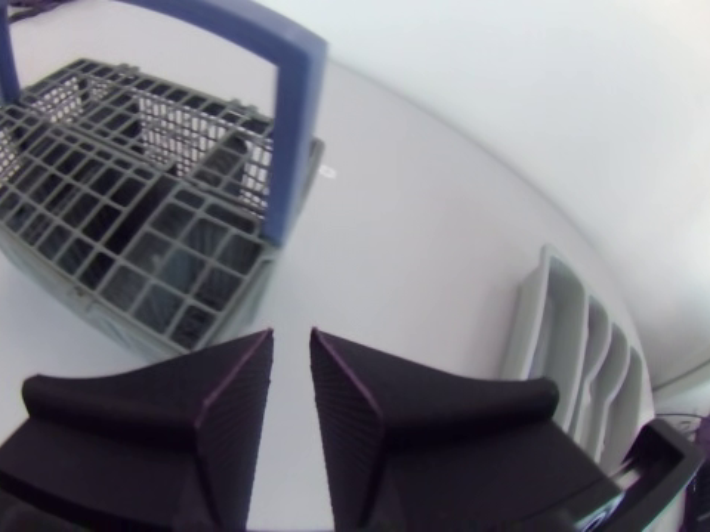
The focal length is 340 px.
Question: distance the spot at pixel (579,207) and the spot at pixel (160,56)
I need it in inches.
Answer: 29.9 inches.

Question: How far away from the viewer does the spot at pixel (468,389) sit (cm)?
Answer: 5.2 centimetres.

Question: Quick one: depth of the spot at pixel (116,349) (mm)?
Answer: 191 millimetres.

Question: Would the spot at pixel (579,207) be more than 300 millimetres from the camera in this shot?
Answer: Yes.

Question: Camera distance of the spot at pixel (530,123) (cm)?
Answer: 47.1 centimetres.

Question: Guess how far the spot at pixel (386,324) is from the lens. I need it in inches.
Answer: 11.4 inches.

